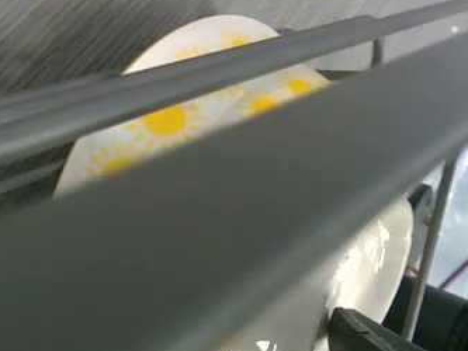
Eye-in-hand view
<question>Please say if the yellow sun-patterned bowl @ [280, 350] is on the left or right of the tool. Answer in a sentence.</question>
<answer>To line up with the yellow sun-patterned bowl @ [280, 350], the gripper must shift right.</answer>
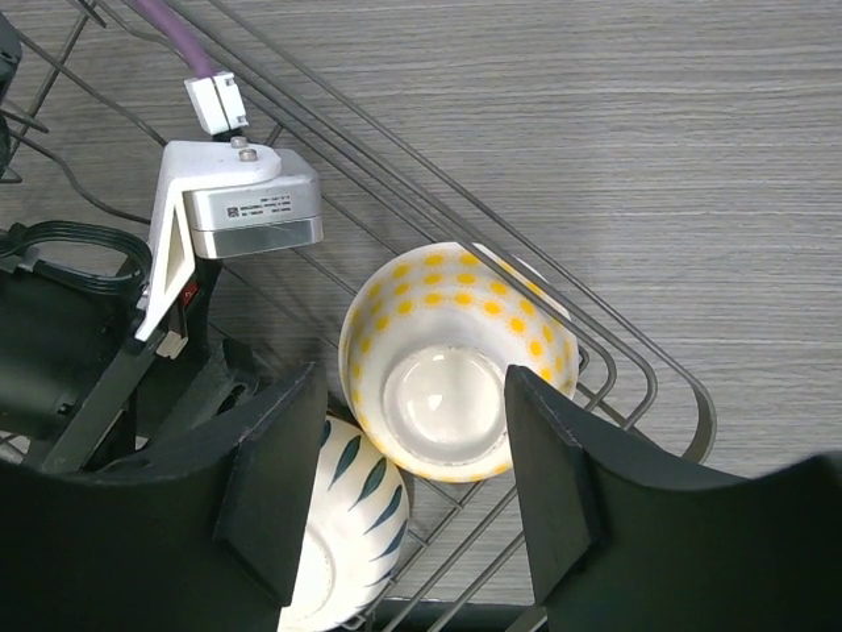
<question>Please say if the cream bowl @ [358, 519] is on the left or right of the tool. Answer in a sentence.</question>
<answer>To line up with the cream bowl @ [358, 519], the gripper must shift left.</answer>
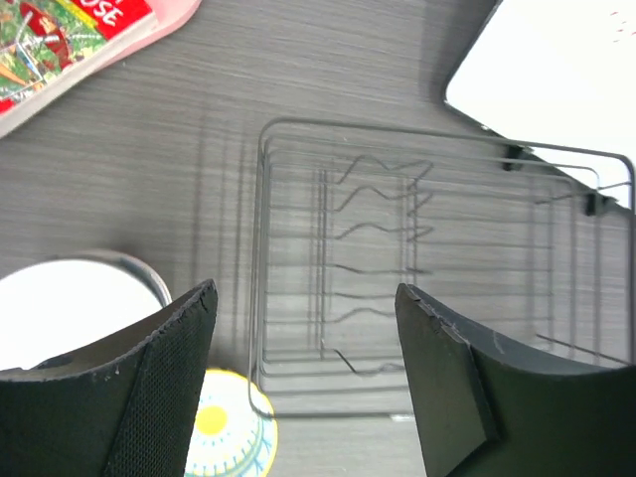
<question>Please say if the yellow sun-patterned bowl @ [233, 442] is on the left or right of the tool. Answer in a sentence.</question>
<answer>To line up with the yellow sun-patterned bowl @ [233, 442], the gripper must shift left.</answer>
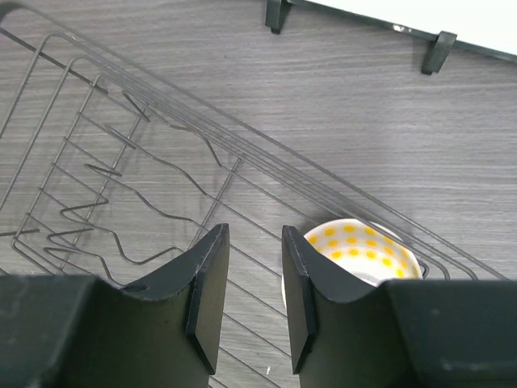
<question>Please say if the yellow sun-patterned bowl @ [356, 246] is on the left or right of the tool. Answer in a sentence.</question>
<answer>To line up with the yellow sun-patterned bowl @ [356, 246], the gripper must shift right.</answer>
